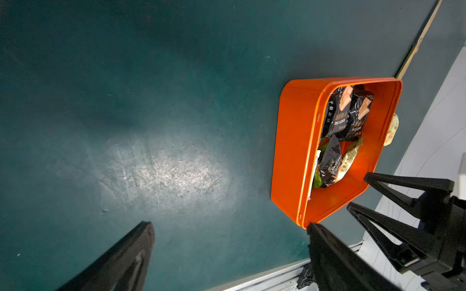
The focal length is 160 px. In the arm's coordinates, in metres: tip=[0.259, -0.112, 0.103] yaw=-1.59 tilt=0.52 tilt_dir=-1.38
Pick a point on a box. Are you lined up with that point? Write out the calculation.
Box: pixel (295, 141)
Spot straight below the gripper: (188, 164)
Error right in the picture: about 0.119 m
Error up in the picture: about 0.013 m
Picture right, in the arm's axes = (cos(yaw), sin(yaw)) = (cos(-1.59), sin(-1.59)) = (-0.019, -1.000)
Picture up, in the arm's axes = (-sin(yaw), cos(yaw)) = (1.000, -0.019)
Move = error right * picture right + error up * picture up = 0.119 * (-0.019, -1.000) + 0.013 * (1.000, -0.019) = (0.011, -0.119) m
Goal = tip + move = (0.259, -0.112) + (0.011, -0.119) = (0.270, -0.231) m
Distance to move = sqrt(0.011^2 + (-0.119)^2) = 0.120 m
Lined up (within 0.02 m)? 0.120 >= 0.02, so no
